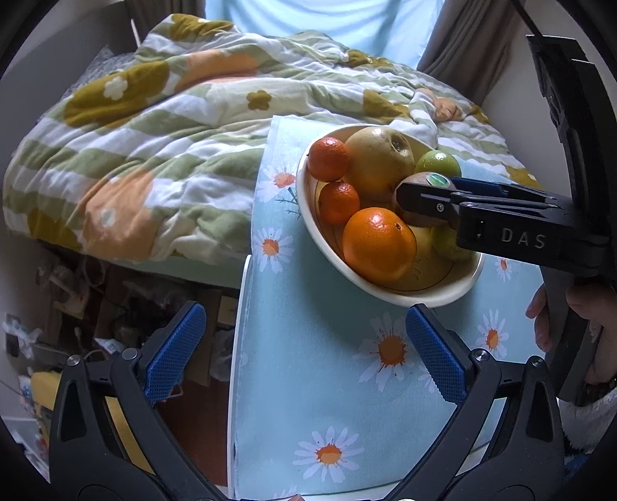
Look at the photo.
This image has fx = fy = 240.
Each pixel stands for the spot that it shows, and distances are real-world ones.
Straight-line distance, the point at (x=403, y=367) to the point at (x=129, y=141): 66.5 centimeters.
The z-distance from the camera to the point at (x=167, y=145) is 46.9 centimeters.
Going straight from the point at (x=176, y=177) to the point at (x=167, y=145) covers 11.8 centimeters.
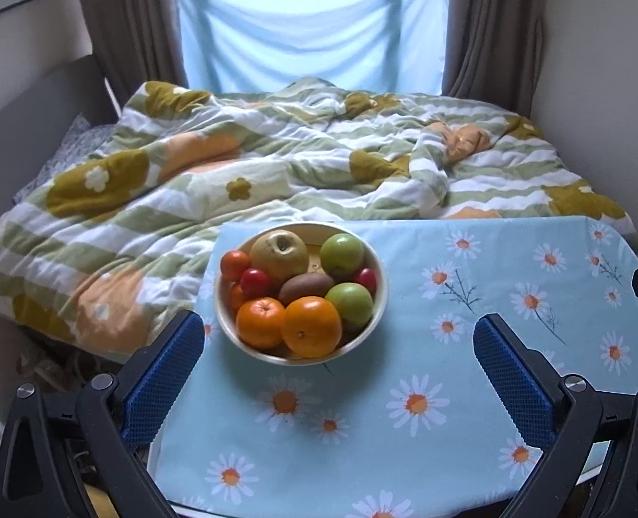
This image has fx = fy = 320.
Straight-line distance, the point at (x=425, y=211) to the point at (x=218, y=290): 51.9 centimeters.
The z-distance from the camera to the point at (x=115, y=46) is 103.2 centimeters.
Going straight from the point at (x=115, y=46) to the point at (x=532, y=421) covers 173.2 centimeters.
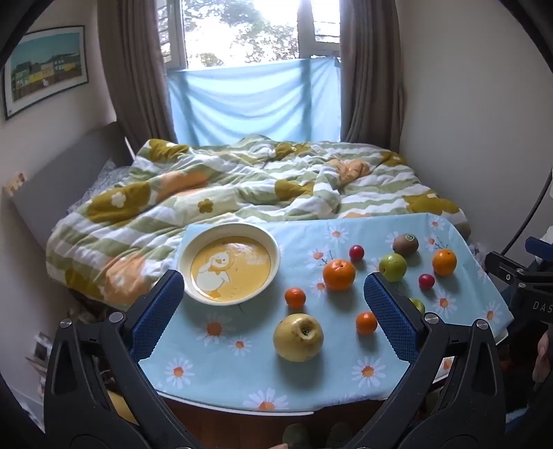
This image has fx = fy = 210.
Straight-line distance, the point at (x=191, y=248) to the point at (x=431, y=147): 128.8 centimeters.
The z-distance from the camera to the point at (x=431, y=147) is 95.4 centimeters.
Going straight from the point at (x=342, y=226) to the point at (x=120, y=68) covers 173.0 centimeters.
